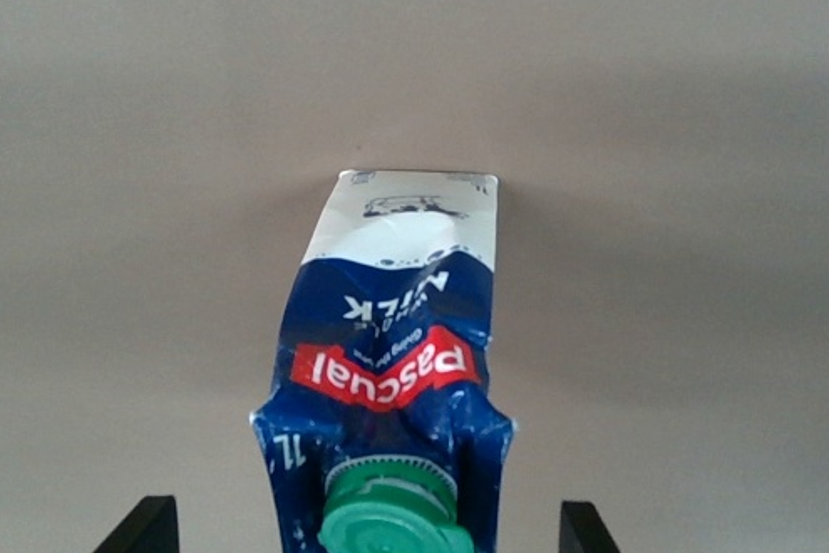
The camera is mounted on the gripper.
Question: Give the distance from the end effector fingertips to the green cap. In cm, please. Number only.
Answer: 2.6

